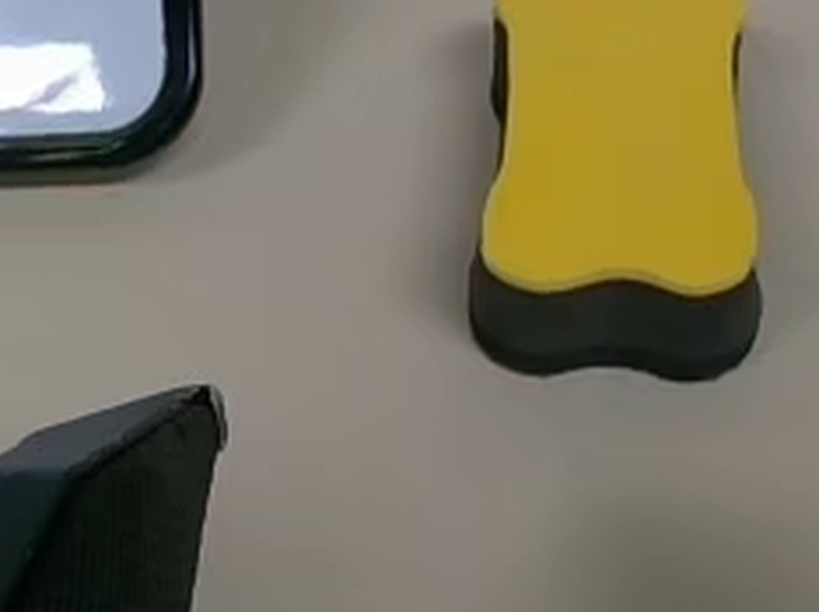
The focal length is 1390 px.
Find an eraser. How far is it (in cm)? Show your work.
Location: (621, 162)
Edges: (495, 173), (747, 173)
Apparent size = 747 - 495 = 252 px
Physical size ≈ 3.3 cm
Distance = focal length · physical size / apparent size = 1390 · 3.3 / 252 = 18.2 cm
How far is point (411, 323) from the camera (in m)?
0.185
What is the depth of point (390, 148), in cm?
20.4
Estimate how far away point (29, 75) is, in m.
0.188
